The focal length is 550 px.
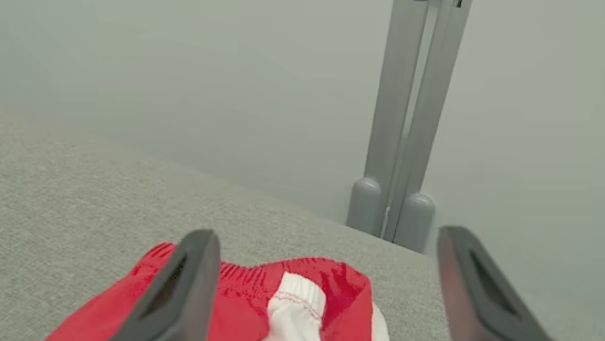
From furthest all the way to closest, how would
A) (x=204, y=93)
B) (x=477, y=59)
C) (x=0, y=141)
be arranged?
(x=204, y=93), (x=477, y=59), (x=0, y=141)

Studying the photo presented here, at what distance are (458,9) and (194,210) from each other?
1.190ft

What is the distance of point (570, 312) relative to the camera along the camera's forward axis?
0.351 metres

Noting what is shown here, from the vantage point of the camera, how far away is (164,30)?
75.0 cm

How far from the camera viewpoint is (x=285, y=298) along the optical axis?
0.709ft

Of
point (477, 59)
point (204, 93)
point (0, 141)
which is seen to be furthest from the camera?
point (204, 93)

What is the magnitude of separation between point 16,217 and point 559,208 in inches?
21.36

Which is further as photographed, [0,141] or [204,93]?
[204,93]

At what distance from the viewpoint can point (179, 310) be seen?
8.5 centimetres

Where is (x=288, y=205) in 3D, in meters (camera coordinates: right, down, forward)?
(-0.011, 0.027, 0.418)

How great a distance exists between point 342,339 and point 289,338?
0.181 ft

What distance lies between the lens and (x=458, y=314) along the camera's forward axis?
0.092m

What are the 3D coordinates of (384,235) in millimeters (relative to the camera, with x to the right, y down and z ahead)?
(112, 89, 743)

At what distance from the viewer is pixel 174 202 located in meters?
0.396

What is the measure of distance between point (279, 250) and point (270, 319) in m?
0.150

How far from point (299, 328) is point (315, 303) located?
0.080ft

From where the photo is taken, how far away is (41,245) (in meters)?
0.332

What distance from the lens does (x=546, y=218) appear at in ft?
2.056

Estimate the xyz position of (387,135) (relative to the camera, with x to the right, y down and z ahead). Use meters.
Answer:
(0.105, -0.042, 0.674)

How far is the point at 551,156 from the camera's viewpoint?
1.955ft

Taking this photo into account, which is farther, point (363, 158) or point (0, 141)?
point (363, 158)

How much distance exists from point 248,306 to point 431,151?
0.487 m
